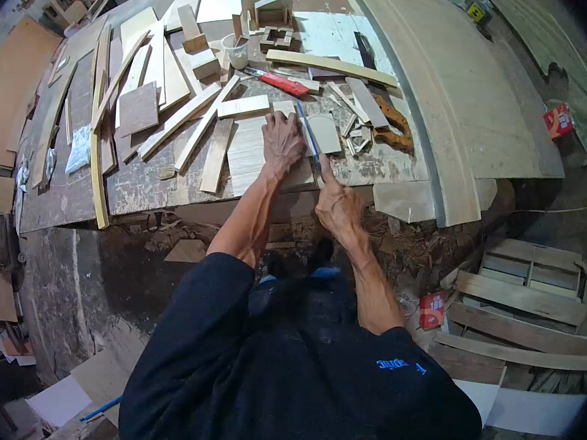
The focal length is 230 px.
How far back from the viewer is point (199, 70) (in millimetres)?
486

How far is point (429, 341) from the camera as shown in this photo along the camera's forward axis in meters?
1.366

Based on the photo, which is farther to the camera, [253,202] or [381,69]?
[381,69]

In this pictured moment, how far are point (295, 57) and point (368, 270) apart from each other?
56.1 cm

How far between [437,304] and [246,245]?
1532 mm

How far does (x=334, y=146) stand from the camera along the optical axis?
49.4 centimetres

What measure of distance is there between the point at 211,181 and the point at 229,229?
21.6 centimetres

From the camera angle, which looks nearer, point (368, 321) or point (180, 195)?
point (368, 321)

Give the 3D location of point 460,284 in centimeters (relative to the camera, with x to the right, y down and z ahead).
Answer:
(119.0, 46.1, 127.1)

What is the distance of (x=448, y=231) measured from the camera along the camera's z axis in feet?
4.578

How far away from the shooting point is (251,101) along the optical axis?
18.67 inches

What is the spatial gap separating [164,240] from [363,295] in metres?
1.297

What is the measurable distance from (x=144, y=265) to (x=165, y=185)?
3.712 feet

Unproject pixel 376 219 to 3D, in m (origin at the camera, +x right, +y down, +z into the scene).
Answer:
(0.519, -0.001, 1.383)

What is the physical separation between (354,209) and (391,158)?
9.59 inches

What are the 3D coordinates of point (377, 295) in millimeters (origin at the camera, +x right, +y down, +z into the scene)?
(139, 125, 347)

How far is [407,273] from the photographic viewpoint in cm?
138.7

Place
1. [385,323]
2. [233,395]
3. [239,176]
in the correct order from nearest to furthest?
[233,395] < [385,323] < [239,176]

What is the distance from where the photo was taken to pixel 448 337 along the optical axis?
1.315 m

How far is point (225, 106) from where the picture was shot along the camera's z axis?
0.472 meters

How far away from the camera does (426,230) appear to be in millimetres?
1406

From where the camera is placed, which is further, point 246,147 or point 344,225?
point 246,147

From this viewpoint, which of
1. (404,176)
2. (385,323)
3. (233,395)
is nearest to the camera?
(233,395)
